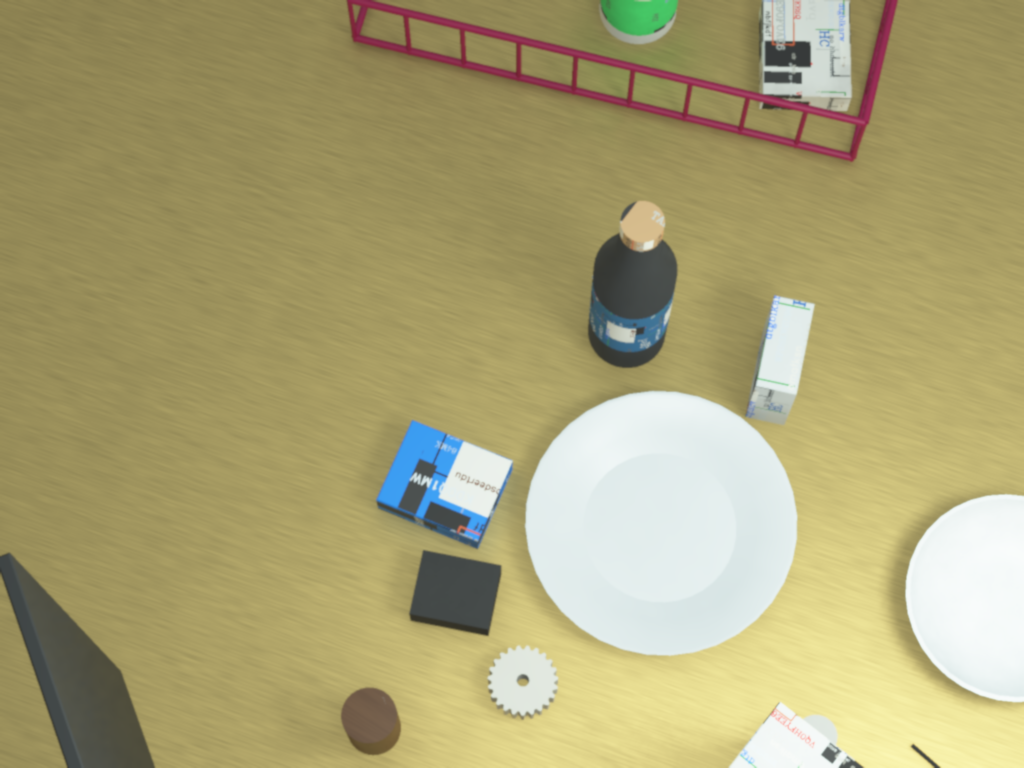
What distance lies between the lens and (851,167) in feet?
5.887

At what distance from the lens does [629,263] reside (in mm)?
1571

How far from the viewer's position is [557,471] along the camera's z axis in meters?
1.703

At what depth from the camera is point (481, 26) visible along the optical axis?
1831mm

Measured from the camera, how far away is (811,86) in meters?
1.785

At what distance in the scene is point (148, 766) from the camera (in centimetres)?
147.8

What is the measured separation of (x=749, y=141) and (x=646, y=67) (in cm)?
11.7

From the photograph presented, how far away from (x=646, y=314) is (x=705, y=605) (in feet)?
0.737

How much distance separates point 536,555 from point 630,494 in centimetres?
8.9

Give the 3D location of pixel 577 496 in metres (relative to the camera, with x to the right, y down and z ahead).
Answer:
(0.049, 0.084, 1.708)

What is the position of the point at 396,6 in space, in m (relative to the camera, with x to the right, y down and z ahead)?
(-0.089, -0.291, 1.755)

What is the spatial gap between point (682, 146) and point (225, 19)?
38.2cm

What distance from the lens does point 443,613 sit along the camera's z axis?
1662mm

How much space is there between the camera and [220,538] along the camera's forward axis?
67.17 inches

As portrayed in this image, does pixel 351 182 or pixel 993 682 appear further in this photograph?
pixel 351 182

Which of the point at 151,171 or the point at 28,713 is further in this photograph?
the point at 151,171
